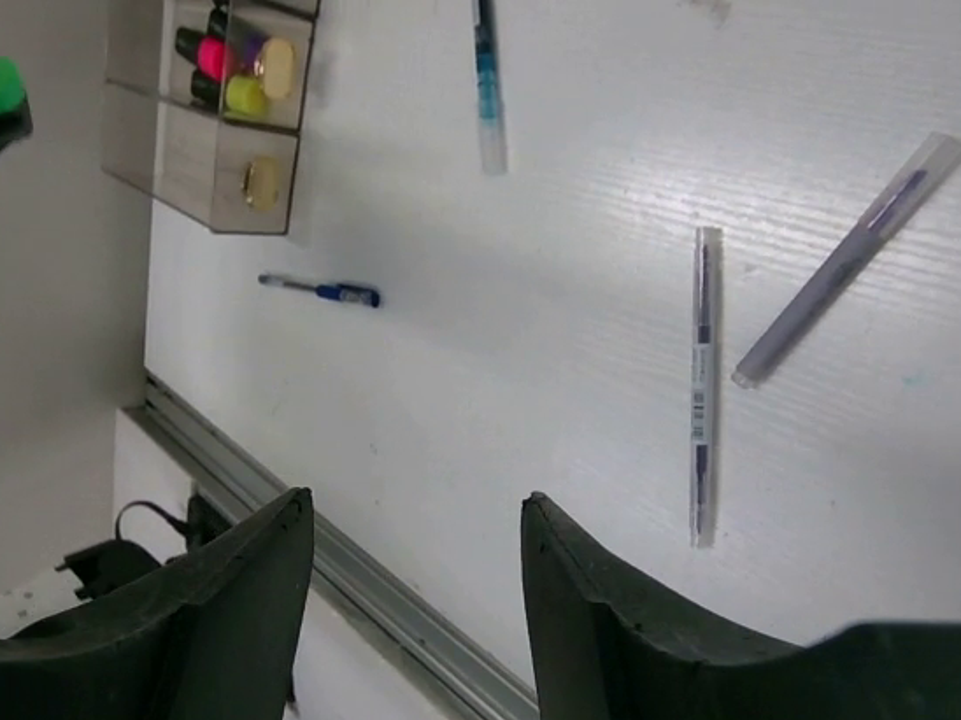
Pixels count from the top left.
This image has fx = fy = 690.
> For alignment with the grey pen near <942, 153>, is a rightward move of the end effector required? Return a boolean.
true
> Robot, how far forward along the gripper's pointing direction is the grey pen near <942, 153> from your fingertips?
15.8 centimeters forward.
